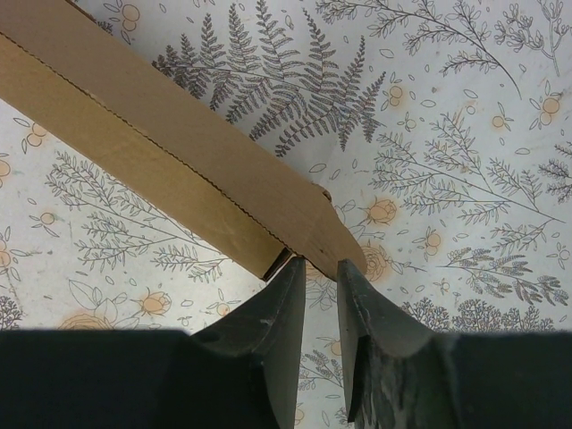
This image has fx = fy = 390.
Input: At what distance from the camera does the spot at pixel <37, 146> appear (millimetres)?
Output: about 268 millimetres
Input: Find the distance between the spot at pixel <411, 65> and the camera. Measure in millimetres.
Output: about 262 millimetres
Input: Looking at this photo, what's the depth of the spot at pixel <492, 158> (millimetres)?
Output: about 269 millimetres
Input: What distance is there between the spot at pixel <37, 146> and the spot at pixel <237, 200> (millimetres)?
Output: about 183 millimetres
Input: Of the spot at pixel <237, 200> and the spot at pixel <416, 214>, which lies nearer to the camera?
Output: the spot at pixel <237, 200>
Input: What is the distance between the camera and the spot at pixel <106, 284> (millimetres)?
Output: about 279 millimetres
